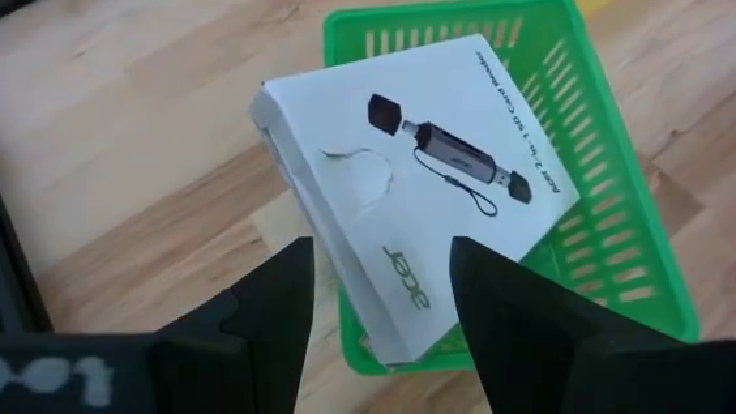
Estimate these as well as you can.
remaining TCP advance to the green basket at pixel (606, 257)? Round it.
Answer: 5 cm
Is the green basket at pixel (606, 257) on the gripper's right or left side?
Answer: right
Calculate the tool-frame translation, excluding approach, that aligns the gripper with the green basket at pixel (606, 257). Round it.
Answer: 9 cm to the right, then 3 cm down
